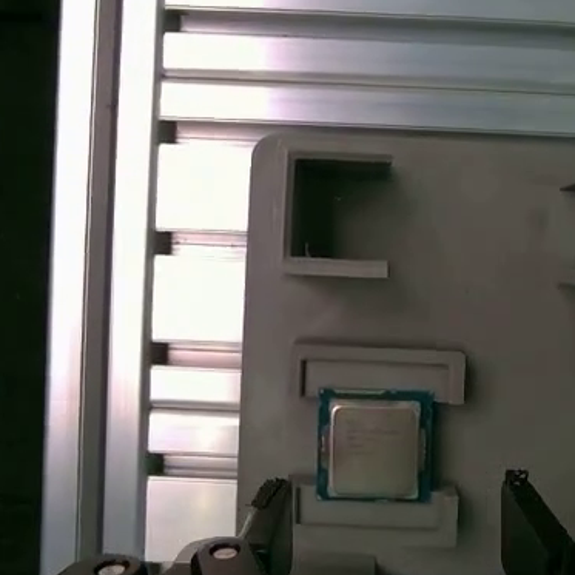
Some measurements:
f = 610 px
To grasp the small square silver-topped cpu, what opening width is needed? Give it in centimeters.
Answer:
3.1 centimeters
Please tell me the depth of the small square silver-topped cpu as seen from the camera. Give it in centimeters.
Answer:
19.8 centimeters
